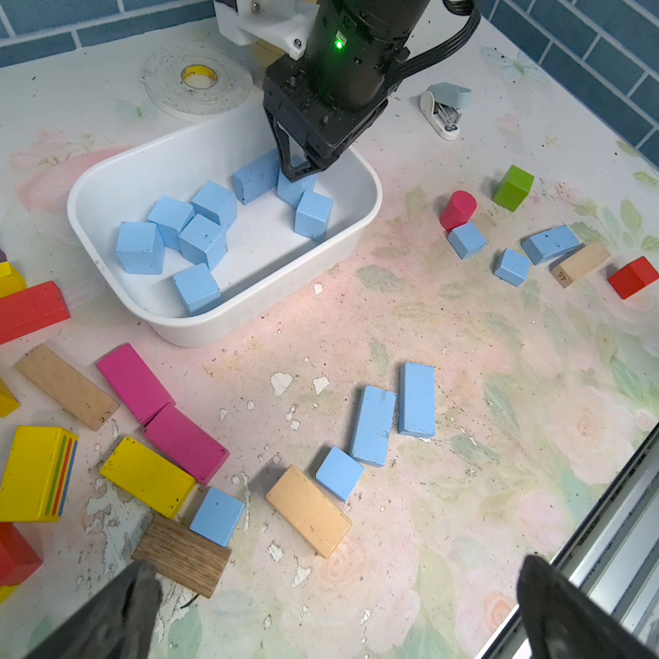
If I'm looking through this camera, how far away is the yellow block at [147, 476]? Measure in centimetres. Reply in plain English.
From the viewpoint of this photo, the yellow block at [147, 476] is 26.4 centimetres away.
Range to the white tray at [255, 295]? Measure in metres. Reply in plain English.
The white tray at [255, 295] sits 0.284 metres from the camera.
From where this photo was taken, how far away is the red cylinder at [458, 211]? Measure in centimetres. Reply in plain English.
The red cylinder at [458, 211] is at a depth of 39.4 centimetres.
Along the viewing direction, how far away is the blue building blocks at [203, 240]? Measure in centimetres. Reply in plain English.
The estimated depth of the blue building blocks at [203, 240] from the camera is 32.3 centimetres.
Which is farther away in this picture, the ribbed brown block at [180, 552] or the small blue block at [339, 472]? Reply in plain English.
Measured from the camera, the farther of the ribbed brown block at [180, 552] and the small blue block at [339, 472] is the small blue block.
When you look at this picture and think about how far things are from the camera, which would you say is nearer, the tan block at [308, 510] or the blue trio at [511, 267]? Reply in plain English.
Between the tan block at [308, 510] and the blue trio at [511, 267], the one closer to the camera is the tan block.
